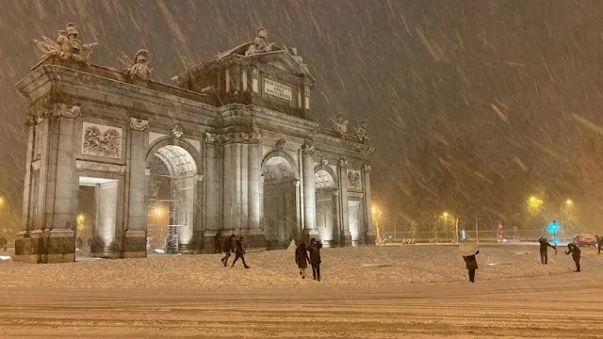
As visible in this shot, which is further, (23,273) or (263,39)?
(263,39)

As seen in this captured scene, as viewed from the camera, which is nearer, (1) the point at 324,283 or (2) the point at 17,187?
(1) the point at 324,283

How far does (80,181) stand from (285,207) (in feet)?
47.8

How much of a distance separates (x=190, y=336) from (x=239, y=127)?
23926 millimetres

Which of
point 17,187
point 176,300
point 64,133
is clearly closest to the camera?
point 176,300

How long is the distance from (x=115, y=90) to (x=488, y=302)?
2265cm

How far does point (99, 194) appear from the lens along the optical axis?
1041 inches

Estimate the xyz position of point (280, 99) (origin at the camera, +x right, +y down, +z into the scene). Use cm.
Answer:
(-159, -528, 3369)

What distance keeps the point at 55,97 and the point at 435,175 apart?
40260mm

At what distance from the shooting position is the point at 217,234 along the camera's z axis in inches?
1128

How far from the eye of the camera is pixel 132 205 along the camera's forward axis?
25.6 m

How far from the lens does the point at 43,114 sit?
76.4 ft

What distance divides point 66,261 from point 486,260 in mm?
21248

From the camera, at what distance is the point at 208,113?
30.2 metres

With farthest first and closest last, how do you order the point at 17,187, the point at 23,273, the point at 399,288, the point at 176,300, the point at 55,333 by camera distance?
the point at 17,187
the point at 23,273
the point at 399,288
the point at 176,300
the point at 55,333

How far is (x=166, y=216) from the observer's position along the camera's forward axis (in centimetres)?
5800

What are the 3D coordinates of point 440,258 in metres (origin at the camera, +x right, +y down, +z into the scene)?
(7.20, 4.62, 23.23)

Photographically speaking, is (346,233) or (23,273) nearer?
(23,273)

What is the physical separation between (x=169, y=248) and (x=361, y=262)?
15.3 meters

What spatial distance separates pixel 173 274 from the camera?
16125 millimetres

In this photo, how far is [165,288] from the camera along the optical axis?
13078 mm

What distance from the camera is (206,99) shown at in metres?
30.6

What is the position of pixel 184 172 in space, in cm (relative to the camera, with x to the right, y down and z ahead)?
(-799, 22, 3053)
